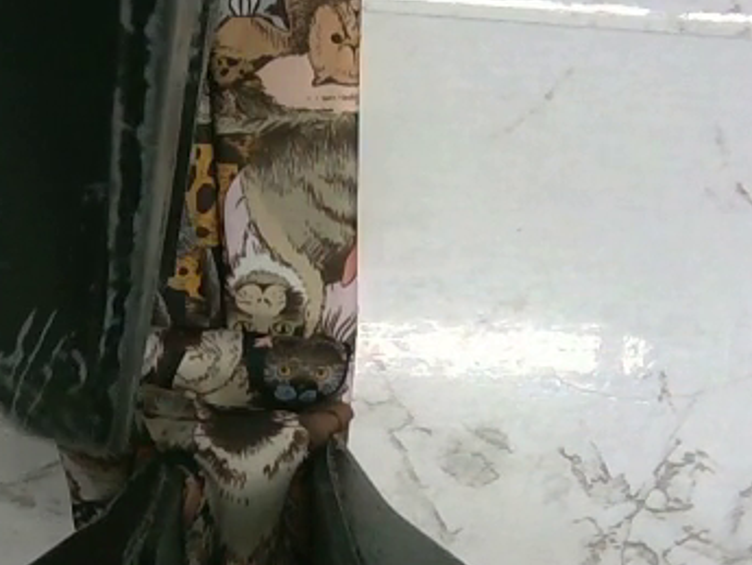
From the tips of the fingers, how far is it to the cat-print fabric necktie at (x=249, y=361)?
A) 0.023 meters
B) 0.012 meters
A
